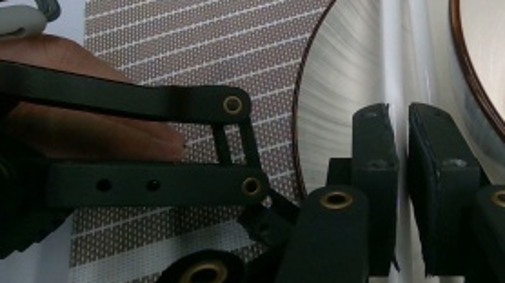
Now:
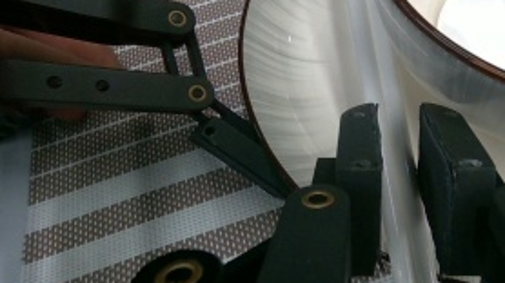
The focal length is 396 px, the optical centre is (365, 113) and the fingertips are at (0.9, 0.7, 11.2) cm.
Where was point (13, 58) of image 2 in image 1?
[64, 162]
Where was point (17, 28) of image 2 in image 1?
[67, 111]
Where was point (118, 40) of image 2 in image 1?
[173, 121]
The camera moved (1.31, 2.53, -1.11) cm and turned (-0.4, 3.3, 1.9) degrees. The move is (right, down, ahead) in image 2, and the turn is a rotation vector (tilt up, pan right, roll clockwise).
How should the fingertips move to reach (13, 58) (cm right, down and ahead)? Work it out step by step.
Match in image 1: (64, 162)
Lens distortion: small
Without the rotation = (64, 162) rotated by (0.4, -3.3, -1.9) degrees = (29, 172)
Shift in y = 172 - 58 = 114 px
Pixels from centre = 172 - 113 = 59 px
Depth = (focal length * move down - pixels from centre * move ahead) / shift = (396 * 2.53 - 59 * (-1.11)) / 114 = (1001.88 - (-65.49)) / 114 = 1067.37 / 114 = 9.4 cm
Right of the camera = (x - centre x) * depth / focal length = (13 - 365) * 9.4 / 396 = -8.4 cm
Down from the camera = (y - centre y) * depth / focal length = (58 - 113) * 9.4 / 396 = -1.3 cm
Offset = (right, down, depth) - fingertips = (-8.4, -1.3, 9.4) - (0.9, 0.7, 11.2) = (-9.3, -2.0, -1.8) cm
Between the fingers? no
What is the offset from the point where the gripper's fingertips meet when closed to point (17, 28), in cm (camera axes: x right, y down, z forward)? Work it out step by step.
Match in image 1: (67, 111)
Lens distortion: small
Without the rotation = (67, 111) rotated by (0.4, -3.3, -1.9) degrees = (30, 119)
Shift in y = 119 - 28 = 91 px
Pixels from centre = 119 - 113 = 6 px
Depth = (focal length * move down - pixels from centre * move ahead) / shift = (396 * 2.53 - 6 * (-1.11)) / 91 = (1001.88 - (-6.66)) / 91 = 1008.54 / 91 = 11.1 cm
Right of the camera = (x - centre x) * depth / focal length = (17 - 365) * 11.1 / 396 = -9.8 cm
Down from the camera = (y - centre y) * depth / focal length = (28 - 113) * 11.1 / 396 = -2.4 cm
Offset = (right, down, depth) - fingertips = (-9.8, -2.4, 11.1) - (0.9, 0.7, 11.2) = (-10.7, -3.1, -0.1) cm
Between the fingers? no
